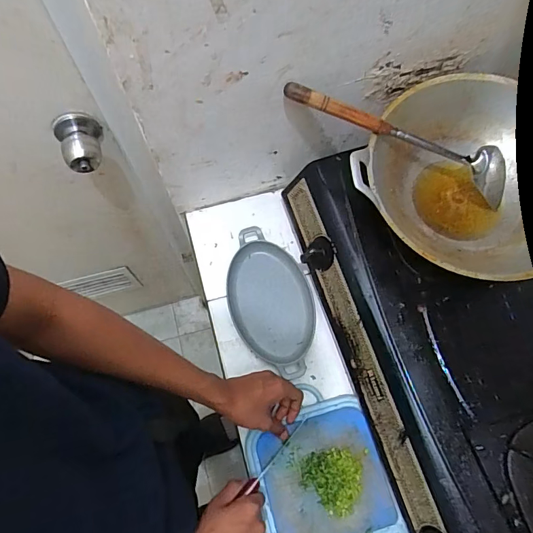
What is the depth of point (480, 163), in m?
0.532
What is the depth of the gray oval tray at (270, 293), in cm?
69.4
